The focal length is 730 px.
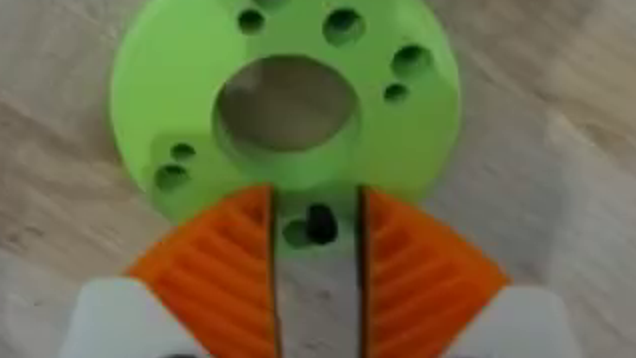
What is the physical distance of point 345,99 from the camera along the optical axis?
202 millimetres

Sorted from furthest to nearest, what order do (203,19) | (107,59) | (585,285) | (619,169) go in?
(585,285) → (619,169) → (107,59) → (203,19)

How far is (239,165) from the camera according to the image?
0.650 ft

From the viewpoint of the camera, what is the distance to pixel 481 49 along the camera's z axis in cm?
20.0

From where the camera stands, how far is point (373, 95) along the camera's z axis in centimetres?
18.2

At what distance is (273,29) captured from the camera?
0.172m

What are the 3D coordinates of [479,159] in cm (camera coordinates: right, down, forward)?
(4.8, -0.6, 21.9)

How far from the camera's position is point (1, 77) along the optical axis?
19.5 centimetres

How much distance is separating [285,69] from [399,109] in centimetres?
3.3

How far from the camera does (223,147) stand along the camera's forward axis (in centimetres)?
19.3

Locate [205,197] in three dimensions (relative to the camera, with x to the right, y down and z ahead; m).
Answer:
(-0.030, 0.005, 0.196)

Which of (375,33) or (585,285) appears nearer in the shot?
(375,33)

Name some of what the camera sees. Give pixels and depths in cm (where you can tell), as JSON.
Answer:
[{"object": "small dark screw", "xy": [315, 223], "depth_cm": 19.9}, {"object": "lime green disc", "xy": [289, 63]}]

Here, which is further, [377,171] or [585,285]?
[585,285]

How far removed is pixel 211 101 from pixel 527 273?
126 mm

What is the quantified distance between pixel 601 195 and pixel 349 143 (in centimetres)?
8.9

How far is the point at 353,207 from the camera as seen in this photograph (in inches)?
7.89
